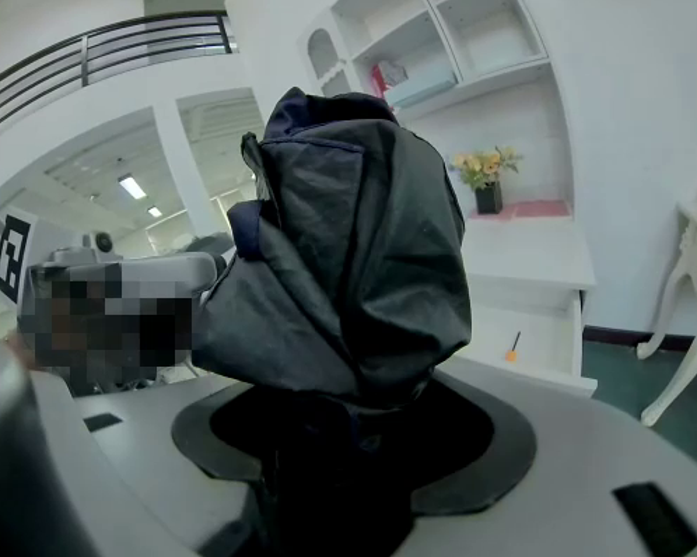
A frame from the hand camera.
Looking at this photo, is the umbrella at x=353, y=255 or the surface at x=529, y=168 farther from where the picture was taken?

surface at x=529, y=168

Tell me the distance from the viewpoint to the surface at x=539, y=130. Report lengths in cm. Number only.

51

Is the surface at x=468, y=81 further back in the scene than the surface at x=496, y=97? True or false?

False.

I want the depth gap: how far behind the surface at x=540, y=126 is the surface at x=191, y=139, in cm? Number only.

153

